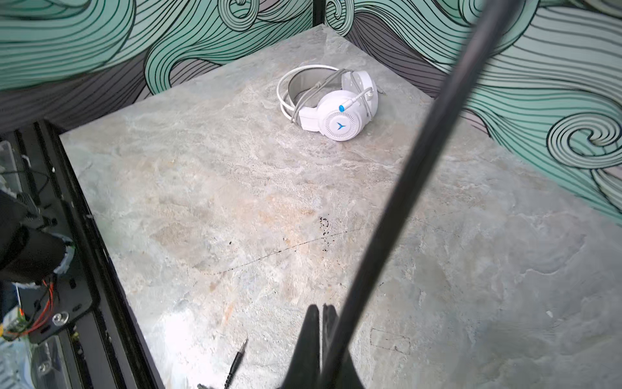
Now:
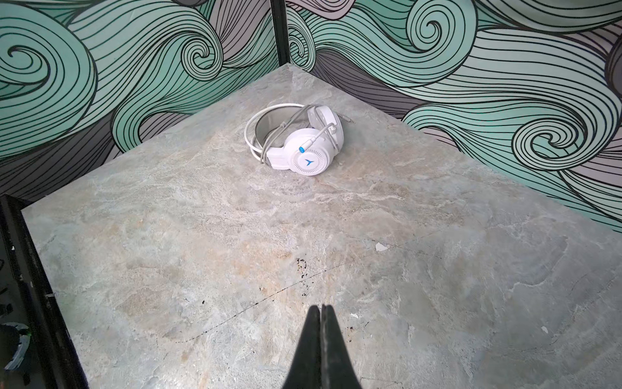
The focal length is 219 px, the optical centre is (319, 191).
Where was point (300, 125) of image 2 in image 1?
[331, 90]
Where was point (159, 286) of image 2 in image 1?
[189, 223]
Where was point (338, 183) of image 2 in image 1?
[365, 152]
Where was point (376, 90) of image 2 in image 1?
[412, 64]
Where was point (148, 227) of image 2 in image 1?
[180, 168]
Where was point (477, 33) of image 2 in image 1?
[538, 10]
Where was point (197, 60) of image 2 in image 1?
[233, 7]
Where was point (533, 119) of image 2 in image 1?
[577, 112]
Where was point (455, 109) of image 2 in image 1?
[494, 93]
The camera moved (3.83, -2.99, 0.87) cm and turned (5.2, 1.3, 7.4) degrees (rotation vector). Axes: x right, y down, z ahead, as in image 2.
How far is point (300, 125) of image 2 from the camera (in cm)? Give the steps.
Match in image 1: (331, 90)
Lens distortion: small, but non-square pixels can throw off triangulation
Depth ≈ 54.8 cm
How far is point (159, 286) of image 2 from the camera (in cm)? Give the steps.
Match in image 1: (189, 223)
Lens distortion: small
Without the rotation = (189, 223) rotated by (-5.2, -1.3, -7.4) degrees = (186, 262)
Shift in x = 186 − 159 = 27 px
Pixels from centre = 186 − 319 = -133 px
Depth = (focal length × move right − pixels from centre × move ahead) / shift = (219 × 3.83 − (-133) × 0.87) / 27 = (838.77 − (-115.71)) / 27 = 954.48 / 27 = 35.4 cm
